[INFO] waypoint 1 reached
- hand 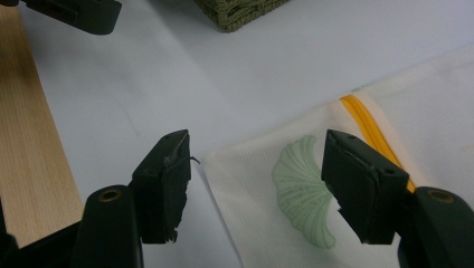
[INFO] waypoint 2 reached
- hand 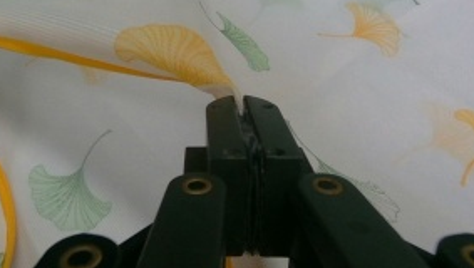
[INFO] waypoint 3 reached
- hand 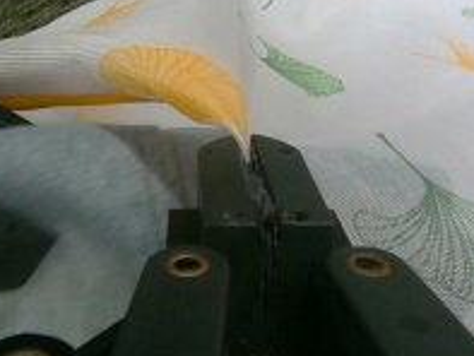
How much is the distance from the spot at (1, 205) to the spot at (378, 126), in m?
Roughly 0.233 m.
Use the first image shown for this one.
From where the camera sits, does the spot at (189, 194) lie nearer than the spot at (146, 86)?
Yes.
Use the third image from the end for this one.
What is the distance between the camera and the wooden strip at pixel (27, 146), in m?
0.158 m from the camera.
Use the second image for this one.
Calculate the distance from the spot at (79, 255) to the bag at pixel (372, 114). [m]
Estimated: 0.213 m.
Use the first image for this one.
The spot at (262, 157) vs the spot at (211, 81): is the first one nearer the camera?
Yes.
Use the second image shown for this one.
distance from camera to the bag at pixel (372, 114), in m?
Approximately 0.239 m.
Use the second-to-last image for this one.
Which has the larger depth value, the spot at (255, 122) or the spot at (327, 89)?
Looks like the spot at (327, 89).
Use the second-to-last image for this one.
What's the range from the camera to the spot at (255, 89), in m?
About 0.244 m.
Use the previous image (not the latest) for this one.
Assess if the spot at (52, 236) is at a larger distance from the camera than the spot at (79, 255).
Yes.
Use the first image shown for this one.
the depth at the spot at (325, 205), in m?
0.129 m.
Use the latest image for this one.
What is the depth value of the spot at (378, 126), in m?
I'd say 0.303 m.
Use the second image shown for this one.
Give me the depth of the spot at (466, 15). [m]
The depth is 0.287 m.
